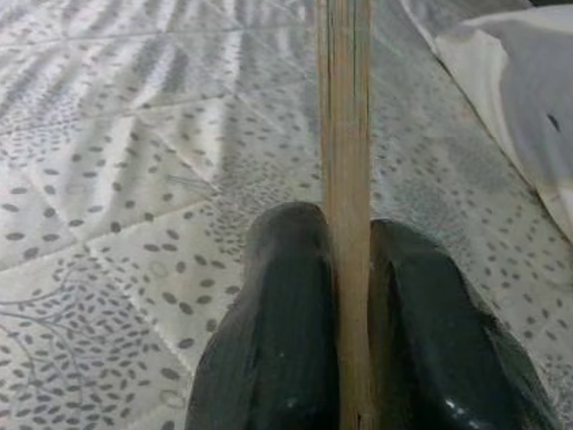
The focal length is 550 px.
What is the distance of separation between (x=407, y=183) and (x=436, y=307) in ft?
1.314

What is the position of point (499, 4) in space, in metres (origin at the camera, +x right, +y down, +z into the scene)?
(0.392, -0.387, 0.993)

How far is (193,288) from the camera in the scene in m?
0.305

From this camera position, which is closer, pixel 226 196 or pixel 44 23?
pixel 226 196

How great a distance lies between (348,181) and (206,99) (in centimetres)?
37.5

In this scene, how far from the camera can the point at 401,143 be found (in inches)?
19.91

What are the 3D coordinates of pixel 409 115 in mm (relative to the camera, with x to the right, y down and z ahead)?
(126, -101, 557)

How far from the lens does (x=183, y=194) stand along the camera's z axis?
14.11 inches

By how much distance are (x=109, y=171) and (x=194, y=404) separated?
0.307 m

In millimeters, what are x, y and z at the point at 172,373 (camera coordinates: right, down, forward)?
(-53, 74, 264)

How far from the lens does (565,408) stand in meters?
0.334

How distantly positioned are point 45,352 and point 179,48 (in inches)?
12.77

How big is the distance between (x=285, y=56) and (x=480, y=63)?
0.226 m

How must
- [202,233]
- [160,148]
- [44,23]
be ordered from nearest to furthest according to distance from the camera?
[202,233], [160,148], [44,23]

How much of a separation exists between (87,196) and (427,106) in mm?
389

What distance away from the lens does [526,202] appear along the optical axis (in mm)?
506

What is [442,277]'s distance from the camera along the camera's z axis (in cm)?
7.2

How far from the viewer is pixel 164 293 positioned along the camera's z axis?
0.297 metres

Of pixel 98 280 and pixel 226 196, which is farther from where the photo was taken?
pixel 226 196

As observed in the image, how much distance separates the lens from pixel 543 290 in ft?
1.365

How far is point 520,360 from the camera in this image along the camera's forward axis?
0.219 feet

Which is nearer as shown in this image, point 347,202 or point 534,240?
point 347,202

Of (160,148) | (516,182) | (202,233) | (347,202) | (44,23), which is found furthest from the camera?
(516,182)
